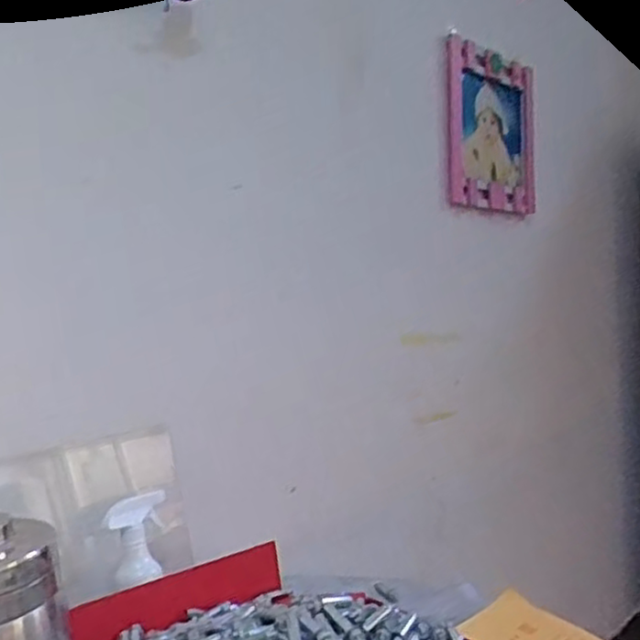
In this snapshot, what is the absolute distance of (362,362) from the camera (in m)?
1.33

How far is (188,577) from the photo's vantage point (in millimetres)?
978

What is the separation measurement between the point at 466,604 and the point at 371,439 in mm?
442

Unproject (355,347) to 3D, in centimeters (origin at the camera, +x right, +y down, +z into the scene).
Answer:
(7.0, 5.4, 134.7)

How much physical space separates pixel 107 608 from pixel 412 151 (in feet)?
3.33

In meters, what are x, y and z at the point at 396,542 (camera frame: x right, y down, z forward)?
(0.144, 0.419, 1.279)

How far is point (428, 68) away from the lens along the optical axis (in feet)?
4.58

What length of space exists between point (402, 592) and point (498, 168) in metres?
0.98

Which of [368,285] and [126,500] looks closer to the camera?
[126,500]

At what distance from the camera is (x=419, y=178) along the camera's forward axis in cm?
143.5

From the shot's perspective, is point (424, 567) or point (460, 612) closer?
point (460, 612)

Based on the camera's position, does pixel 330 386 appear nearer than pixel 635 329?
Yes

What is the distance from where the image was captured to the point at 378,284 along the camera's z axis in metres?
1.43

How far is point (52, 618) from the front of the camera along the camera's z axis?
2.228 feet

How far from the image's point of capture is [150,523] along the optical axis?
0.90m

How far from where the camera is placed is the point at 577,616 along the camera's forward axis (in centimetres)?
240.9

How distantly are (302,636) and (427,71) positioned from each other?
3.746 feet

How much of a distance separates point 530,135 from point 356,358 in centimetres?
70.3

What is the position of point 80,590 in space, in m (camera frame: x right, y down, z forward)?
(-0.317, 0.358, 0.895)

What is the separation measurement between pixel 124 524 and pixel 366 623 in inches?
13.40

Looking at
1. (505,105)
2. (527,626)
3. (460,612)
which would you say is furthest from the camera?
(505,105)

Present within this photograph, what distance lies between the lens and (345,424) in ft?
4.47

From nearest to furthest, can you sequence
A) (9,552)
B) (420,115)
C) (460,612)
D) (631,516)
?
(9,552) → (460,612) → (420,115) → (631,516)
